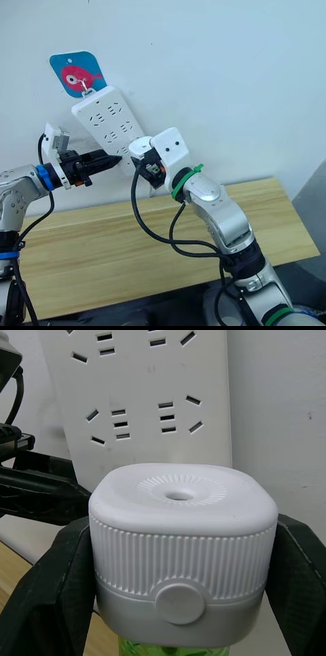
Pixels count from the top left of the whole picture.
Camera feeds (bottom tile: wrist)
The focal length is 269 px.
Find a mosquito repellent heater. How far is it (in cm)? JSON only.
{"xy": [182, 547], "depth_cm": 6.6}
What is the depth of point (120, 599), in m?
0.073
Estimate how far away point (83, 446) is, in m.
0.134
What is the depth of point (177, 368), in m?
0.116
